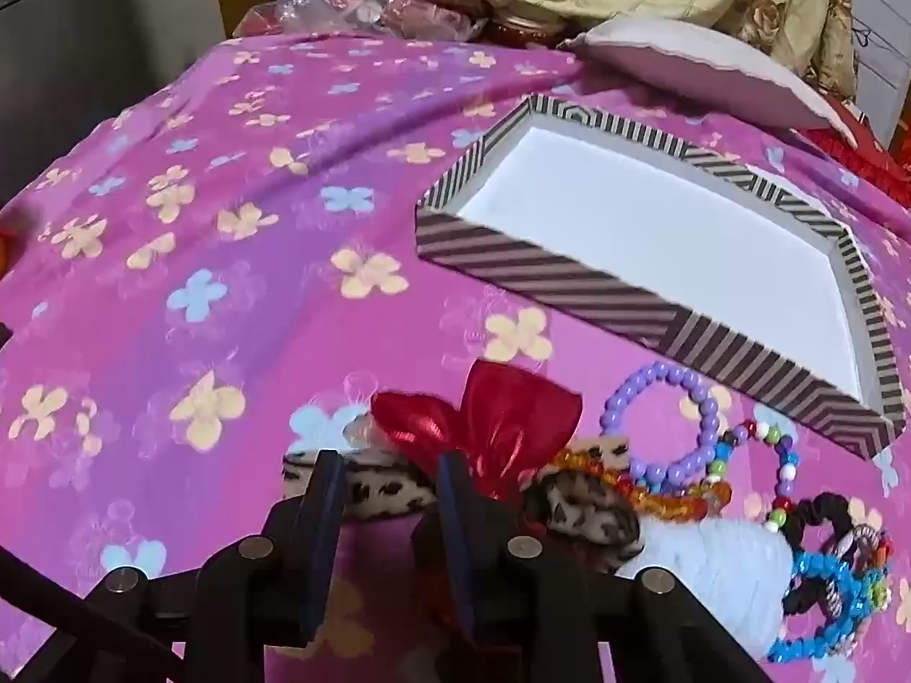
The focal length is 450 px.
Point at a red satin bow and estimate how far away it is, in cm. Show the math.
Pixel: (514, 420)
Opposite edges: (386, 391), (557, 450)
Size in the image = √((557 − 386)² + (450 − 391)²) = 181 px
Physical size ≈ 6.0 cm
Distance from the camera = focal length × physical size / size in the image = 450 × 6.0 / 181 = 14.9 cm
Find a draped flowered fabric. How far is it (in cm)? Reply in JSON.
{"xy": [217, 283], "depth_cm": 25.6}
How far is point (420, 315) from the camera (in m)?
0.232
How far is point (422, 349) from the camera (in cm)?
21.8
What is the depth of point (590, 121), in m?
0.323
